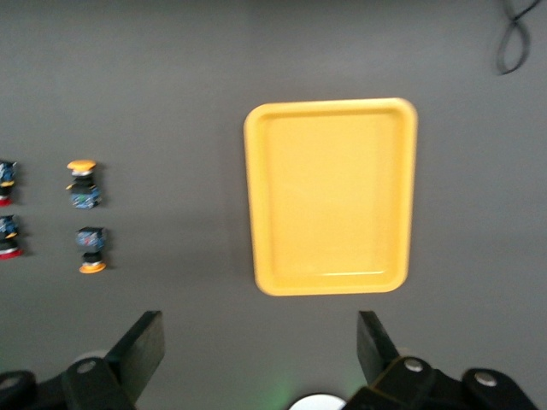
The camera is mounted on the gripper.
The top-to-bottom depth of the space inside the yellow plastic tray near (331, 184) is 2.6 cm.
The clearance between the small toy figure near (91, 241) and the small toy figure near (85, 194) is 4.1 cm.
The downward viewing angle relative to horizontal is 74 deg.
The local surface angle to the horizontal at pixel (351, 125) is 1 deg.
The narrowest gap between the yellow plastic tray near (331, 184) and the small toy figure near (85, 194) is 25.8 cm.
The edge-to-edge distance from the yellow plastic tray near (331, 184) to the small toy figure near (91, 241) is 27.4 cm.
